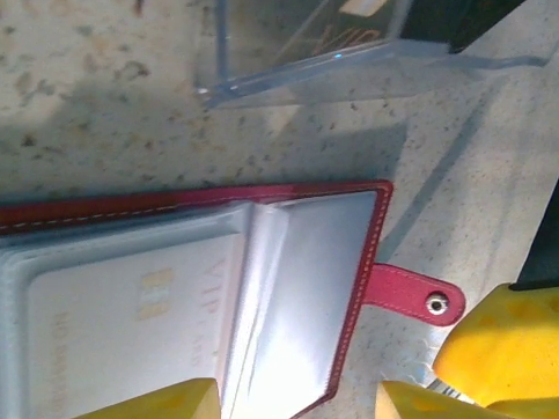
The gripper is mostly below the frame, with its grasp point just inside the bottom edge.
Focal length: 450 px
**Question:** How far must the fingertips go to be at the wallet?
**Answer:** About 4.1 centimetres.

**Question:** If I want the jaws centered on the pale credit card vertically in the wrist view, how far up or down do I go?
**Answer:** Up by 1.3 centimetres.

**Question:** State whether the pale credit card appears left or right of the gripper.
**Answer:** Left.

**Question:** What is the projected distance from the fingertips to the pale credit card along the approach direction?
**Answer:** About 0.8 centimetres.

